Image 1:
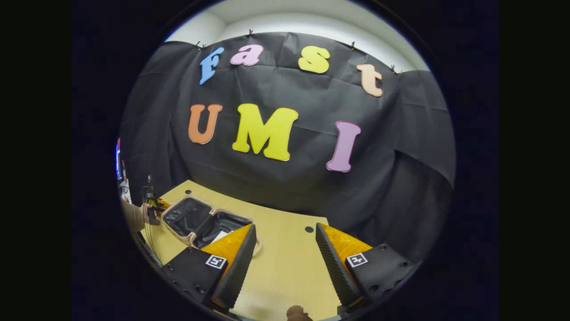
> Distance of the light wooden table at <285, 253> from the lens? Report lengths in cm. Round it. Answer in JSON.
{"answer_cm": 57}
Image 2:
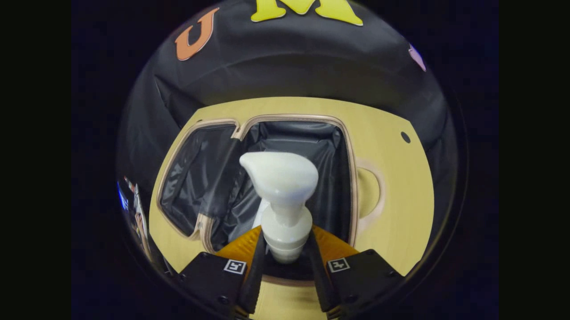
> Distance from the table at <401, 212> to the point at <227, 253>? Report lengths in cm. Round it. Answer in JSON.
{"answer_cm": 34}
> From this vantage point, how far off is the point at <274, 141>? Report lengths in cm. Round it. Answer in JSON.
{"answer_cm": 35}
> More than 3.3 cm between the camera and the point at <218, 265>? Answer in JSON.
{"answer": true}
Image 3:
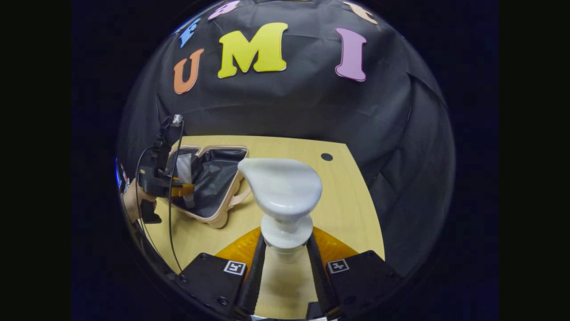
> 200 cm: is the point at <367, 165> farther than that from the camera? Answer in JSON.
{"answer": false}
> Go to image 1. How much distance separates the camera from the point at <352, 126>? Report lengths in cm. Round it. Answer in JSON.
{"answer_cm": 70}
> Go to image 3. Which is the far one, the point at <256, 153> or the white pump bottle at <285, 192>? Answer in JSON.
{"answer": "point at <256, 153>"}
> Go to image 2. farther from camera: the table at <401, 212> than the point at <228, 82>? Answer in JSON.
{"answer": false}
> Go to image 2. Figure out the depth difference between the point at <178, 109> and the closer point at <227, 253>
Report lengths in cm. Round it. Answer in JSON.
{"answer_cm": 33}
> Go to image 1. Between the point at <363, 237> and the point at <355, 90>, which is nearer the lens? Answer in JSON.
{"answer": "point at <355, 90>"}
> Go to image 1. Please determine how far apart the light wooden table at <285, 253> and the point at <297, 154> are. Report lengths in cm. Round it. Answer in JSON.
{"answer_cm": 59}
